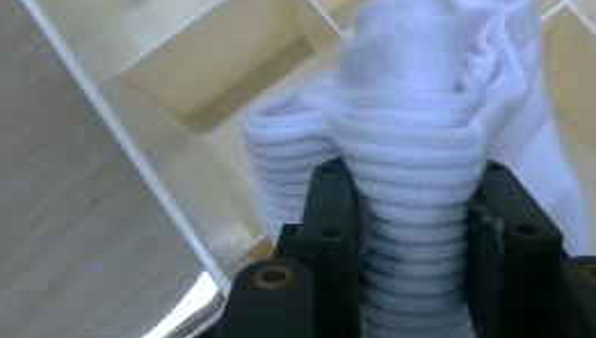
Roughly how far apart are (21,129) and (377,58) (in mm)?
170

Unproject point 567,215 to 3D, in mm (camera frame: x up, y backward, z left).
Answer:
(-11, -104, -61)

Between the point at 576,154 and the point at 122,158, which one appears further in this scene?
the point at 122,158

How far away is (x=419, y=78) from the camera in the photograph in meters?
0.086

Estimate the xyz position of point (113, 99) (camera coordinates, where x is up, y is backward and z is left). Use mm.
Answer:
(17, -125, 43)

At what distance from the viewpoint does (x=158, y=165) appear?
11.9cm

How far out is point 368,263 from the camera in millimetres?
89

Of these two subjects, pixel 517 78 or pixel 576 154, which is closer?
pixel 517 78

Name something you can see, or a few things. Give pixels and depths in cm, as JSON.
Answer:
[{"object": "white ribbed knitted cloth", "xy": [432, 172], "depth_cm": 8.3}]

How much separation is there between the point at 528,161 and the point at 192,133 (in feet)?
0.406

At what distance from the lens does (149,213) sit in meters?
0.192

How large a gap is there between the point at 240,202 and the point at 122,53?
0.066m

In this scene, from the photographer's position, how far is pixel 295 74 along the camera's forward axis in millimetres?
190

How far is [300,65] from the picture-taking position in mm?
190

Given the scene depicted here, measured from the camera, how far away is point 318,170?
96 mm

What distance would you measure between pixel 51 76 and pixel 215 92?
70 millimetres

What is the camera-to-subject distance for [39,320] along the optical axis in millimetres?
192

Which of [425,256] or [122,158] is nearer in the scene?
[425,256]
